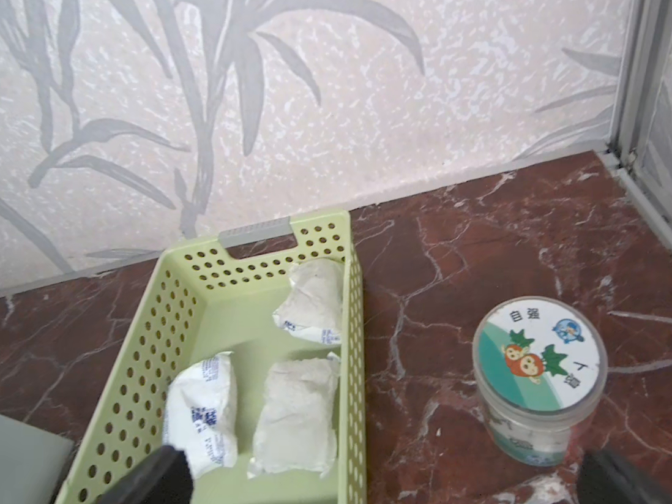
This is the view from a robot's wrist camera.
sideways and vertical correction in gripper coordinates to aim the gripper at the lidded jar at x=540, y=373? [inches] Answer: 3.9 inches right and 4.3 inches down.
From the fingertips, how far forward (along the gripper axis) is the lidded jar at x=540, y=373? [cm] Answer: 13.8 centimetres.
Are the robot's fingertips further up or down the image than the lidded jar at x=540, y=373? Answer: Down.
